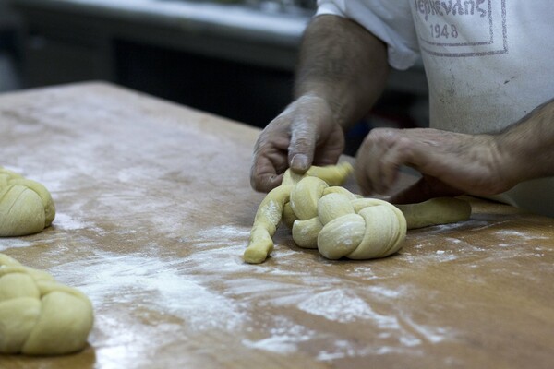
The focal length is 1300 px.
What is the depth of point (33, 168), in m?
1.76
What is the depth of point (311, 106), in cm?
164.8
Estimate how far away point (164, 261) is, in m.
1.39
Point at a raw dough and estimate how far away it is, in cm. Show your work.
Position in the image: (342, 217)
Edge pixels: (255, 219), (467, 217)
Span in pixels = √((467 - 255)² + (219 - 217)²) = 212 px
Real span ≈ 23.0 cm
Distance = focal length · real span / span in pixels = 1300 · 23.0 / 212 = 141.0 cm
